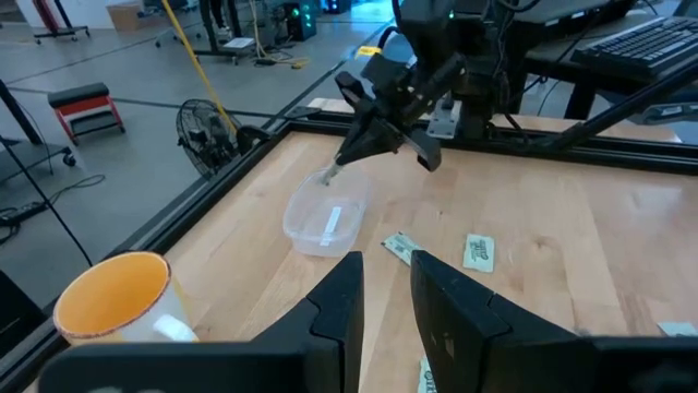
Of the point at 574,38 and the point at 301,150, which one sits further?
the point at 574,38

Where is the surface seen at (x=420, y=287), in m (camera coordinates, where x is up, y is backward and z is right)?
(-0.023, -0.094, 0.018)

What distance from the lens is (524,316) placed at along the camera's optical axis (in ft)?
0.214

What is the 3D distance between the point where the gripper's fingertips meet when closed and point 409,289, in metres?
0.298

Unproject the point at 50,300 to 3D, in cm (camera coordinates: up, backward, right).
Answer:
(-42.8, -149.0, -128.5)

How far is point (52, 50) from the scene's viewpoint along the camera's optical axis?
5.132 m

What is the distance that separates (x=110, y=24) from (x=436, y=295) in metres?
7.304

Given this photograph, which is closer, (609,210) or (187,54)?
(609,210)

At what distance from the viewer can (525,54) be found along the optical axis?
34.36 inches

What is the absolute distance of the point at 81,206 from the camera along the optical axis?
203.0cm

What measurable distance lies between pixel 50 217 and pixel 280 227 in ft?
7.114

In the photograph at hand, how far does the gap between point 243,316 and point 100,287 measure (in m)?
0.135

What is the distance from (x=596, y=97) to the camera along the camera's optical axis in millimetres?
791

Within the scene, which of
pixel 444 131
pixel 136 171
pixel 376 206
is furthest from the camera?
pixel 136 171

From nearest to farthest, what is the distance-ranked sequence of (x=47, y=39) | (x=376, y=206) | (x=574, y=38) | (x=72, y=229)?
1. (x=376, y=206)
2. (x=574, y=38)
3. (x=72, y=229)
4. (x=47, y=39)

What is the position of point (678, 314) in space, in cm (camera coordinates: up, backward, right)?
(-11.4, -34.7, 32.5)

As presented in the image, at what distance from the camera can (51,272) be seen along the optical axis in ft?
5.320

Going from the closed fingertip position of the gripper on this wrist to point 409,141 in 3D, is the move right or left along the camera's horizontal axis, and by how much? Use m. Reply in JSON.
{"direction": "right", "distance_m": 0.059}

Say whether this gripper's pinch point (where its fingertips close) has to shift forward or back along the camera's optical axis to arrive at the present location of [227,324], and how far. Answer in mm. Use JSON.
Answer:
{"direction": "forward", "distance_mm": 259}

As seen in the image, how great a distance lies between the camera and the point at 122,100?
338.5cm

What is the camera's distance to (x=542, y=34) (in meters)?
0.895

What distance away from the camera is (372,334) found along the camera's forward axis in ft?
1.150

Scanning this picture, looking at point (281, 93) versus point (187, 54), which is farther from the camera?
point (187, 54)

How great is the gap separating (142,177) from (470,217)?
2.333m

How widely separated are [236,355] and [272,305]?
0.372m

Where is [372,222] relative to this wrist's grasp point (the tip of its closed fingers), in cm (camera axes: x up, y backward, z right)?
(-1.1, -37.7, 1.8)

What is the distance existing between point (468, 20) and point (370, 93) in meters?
0.145
